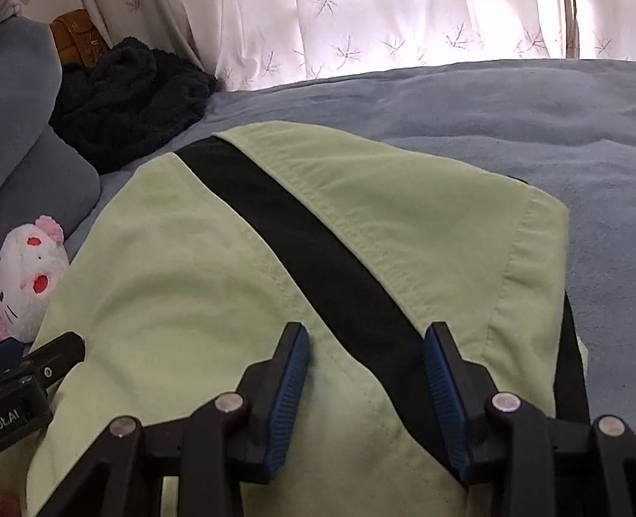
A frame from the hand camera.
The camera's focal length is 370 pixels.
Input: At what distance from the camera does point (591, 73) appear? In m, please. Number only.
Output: 0.490
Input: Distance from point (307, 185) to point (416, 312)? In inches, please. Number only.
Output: 3.1
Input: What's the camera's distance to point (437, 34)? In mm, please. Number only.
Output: 686
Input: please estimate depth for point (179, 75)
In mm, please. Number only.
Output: 837
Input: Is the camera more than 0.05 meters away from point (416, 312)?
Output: Yes
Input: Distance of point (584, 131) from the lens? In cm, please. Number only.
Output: 35.8
